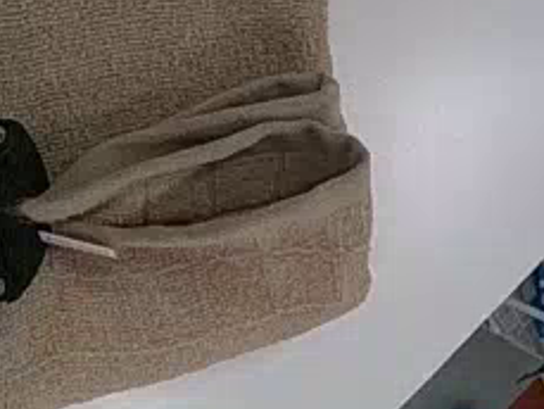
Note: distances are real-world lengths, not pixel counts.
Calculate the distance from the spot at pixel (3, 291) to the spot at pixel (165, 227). 6.7 centimetres.
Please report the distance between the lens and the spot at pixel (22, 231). 17.0 centimetres.
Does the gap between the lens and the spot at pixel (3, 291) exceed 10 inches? No.
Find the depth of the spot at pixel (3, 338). 19.4 centimetres.
